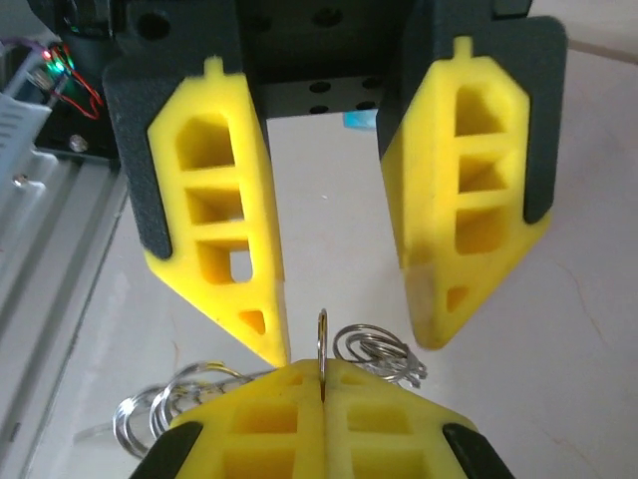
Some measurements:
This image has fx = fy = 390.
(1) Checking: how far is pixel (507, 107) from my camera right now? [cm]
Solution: Approximately 7.7 cm.
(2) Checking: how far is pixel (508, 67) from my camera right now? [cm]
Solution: Approximately 7.6 cm.
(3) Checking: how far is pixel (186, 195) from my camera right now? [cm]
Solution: Approximately 7.8 cm.
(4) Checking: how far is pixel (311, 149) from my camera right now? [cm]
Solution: Approximately 38.5 cm.
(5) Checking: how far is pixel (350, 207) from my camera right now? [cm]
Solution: Approximately 35.8 cm.
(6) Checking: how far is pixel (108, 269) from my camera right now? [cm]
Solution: Approximately 28.5 cm.
